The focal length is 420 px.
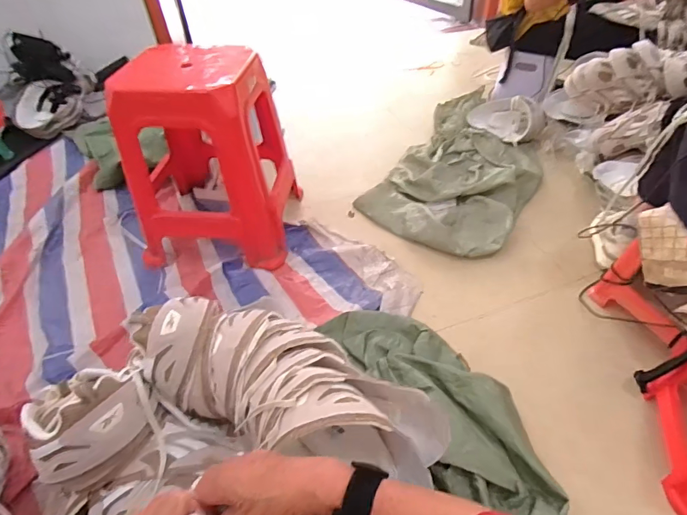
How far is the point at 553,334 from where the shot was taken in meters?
1.07

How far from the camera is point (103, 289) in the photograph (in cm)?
132.1

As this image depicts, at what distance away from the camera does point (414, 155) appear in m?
1.58

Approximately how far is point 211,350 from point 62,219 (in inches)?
50.19

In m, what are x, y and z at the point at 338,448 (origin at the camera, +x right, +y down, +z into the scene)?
(-0.005, 0.247, 0.551)

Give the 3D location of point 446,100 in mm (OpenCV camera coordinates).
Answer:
(500, -759, 2037)

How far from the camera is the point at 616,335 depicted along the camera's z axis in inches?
40.93

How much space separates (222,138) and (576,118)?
4.656 ft

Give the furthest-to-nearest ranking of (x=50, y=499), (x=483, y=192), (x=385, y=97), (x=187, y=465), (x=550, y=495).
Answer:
(x=385, y=97)
(x=483, y=192)
(x=50, y=499)
(x=550, y=495)
(x=187, y=465)

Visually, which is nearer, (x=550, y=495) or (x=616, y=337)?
(x=550, y=495)

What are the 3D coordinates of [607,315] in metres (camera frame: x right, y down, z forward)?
(0.682, 0.148, 1.070)

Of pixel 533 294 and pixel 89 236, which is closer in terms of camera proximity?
pixel 533 294

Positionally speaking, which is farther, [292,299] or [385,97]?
[385,97]

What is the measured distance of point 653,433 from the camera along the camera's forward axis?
2.868ft

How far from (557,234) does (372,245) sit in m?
0.61

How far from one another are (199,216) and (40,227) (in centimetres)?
58.4

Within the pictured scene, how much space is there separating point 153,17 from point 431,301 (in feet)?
6.98

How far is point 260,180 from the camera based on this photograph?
1.13 m

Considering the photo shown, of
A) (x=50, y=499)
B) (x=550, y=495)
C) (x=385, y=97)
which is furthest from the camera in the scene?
(x=385, y=97)

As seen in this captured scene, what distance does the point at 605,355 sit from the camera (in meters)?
1.02

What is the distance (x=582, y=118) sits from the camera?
5.449 ft

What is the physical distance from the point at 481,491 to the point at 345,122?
5.464ft

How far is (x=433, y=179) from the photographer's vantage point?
1.46m
